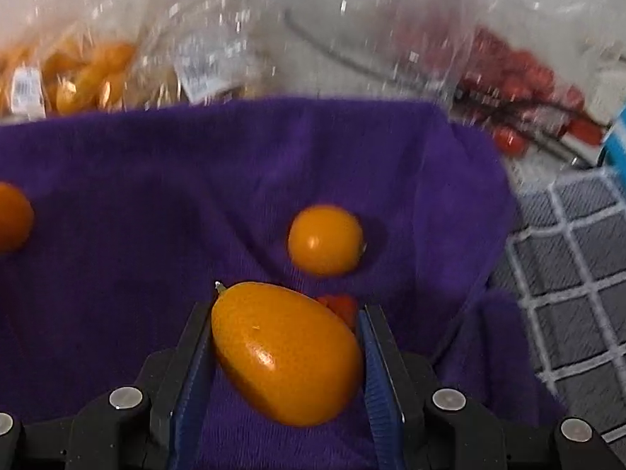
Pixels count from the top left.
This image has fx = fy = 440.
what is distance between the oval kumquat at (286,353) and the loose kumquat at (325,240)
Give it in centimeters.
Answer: About 9.8 centimeters.
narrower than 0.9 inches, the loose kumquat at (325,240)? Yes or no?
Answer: no
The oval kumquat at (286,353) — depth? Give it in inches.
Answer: It's roughly 3.7 inches from the lens.
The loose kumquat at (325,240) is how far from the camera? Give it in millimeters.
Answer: Around 188 millimeters.
